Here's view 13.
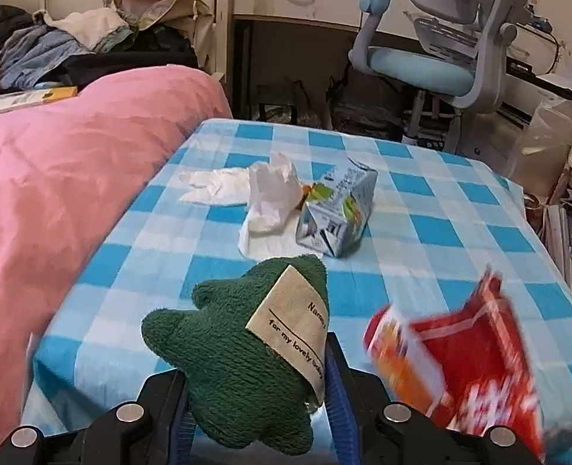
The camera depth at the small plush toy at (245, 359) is eighty-eight millimetres.
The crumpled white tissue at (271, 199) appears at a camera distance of three hundred thirty-seven millimetres.
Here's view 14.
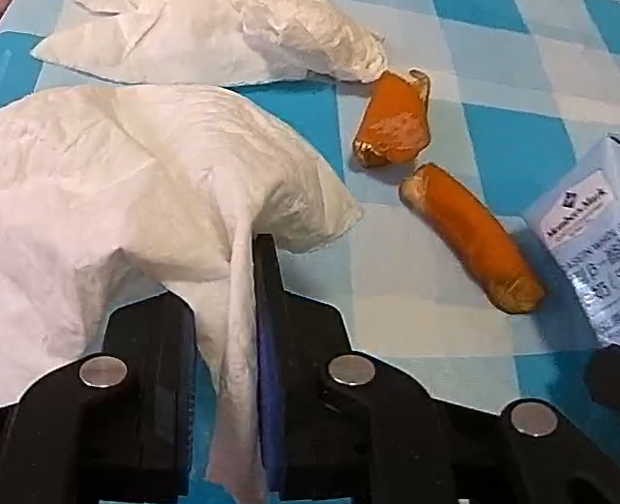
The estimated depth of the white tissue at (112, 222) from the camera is one hundred two millimetres.
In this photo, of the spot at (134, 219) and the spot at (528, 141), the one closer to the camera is the spot at (134, 219).
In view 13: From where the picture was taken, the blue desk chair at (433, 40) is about seven hundred fifty-seven millimetres away.
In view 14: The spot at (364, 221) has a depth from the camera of two hundred millimetres.
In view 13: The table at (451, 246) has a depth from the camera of three hundred sixty-six millimetres.
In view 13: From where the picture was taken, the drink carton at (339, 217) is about three hundred seven millimetres away.
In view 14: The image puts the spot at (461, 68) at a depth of two hundred fifty-two millimetres.
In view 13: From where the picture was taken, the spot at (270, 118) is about one thousand four hundred twenty-nine millimetres away.
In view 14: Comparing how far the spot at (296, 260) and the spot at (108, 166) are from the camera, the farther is the spot at (296, 260).
